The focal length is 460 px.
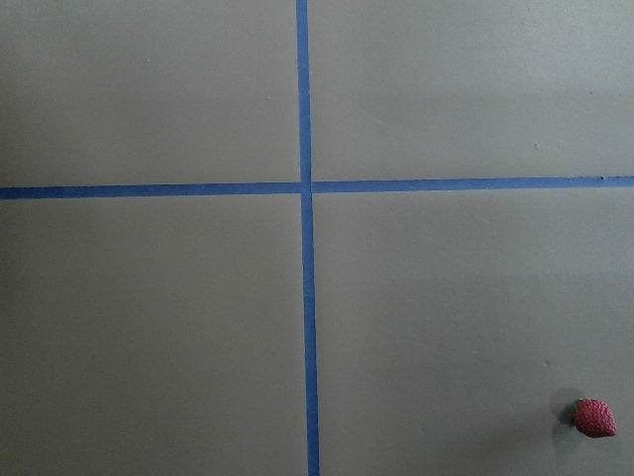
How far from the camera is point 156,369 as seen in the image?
0.388 m

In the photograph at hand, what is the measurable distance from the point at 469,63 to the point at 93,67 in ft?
1.072

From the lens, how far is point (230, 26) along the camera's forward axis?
40.0cm

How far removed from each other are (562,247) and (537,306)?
0.057m

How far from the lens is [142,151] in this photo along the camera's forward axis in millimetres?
394

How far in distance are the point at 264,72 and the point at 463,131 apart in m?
0.182

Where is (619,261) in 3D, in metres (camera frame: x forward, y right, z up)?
(0.408, 0.268, -0.018)

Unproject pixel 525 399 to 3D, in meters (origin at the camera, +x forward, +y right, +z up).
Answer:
(0.400, 0.181, -0.137)

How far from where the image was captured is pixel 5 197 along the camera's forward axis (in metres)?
0.388

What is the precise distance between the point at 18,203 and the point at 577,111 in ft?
1.615

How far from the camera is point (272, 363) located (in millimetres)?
392

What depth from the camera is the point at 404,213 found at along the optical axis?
1.316 feet

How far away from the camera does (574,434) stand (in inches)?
15.75

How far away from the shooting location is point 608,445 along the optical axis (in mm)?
401

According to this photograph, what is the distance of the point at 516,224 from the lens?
1.330ft

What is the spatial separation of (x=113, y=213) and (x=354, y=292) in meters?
0.215

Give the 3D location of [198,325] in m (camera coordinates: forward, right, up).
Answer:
(0.391, -0.101, -0.072)

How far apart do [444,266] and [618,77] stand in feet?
0.769
